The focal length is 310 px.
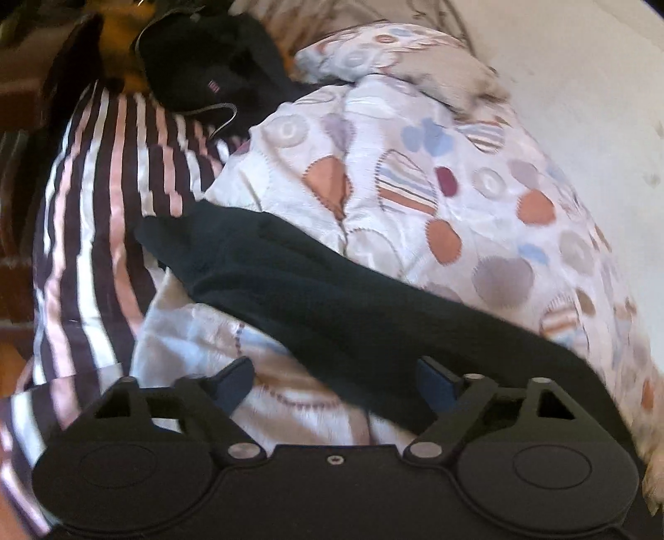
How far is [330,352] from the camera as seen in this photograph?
0.19 metres

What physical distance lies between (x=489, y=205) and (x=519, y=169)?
9.8cm

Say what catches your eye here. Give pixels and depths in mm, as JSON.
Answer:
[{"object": "striped sheet", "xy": [87, 233], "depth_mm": 186}, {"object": "dark bag", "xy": [208, 71], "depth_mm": 358}]

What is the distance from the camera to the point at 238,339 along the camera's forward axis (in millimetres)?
172

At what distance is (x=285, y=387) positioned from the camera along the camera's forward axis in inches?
6.51

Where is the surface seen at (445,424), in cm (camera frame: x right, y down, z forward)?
(2.8, 3.5, 6.9)

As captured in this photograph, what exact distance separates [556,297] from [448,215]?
148 mm

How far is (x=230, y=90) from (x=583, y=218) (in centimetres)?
55.9

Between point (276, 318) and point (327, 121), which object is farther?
point (327, 121)

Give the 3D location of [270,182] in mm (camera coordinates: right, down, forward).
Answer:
(-58, -93, 265)

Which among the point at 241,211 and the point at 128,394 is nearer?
the point at 128,394

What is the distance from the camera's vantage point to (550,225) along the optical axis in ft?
1.02

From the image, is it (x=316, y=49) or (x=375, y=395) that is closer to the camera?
(x=375, y=395)

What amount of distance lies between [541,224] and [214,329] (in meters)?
0.36

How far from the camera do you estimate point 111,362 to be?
0.13 meters

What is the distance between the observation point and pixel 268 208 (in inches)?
10.20

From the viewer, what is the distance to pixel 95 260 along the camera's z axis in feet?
0.57

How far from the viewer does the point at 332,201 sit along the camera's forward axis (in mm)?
278
